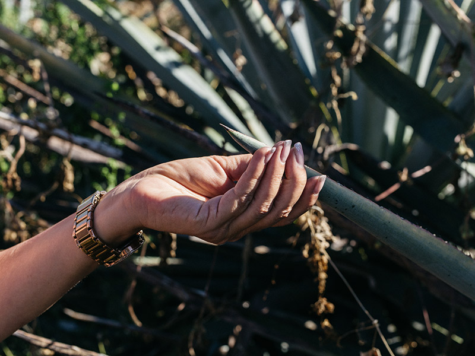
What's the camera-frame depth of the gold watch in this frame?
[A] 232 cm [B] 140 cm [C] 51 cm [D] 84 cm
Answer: C
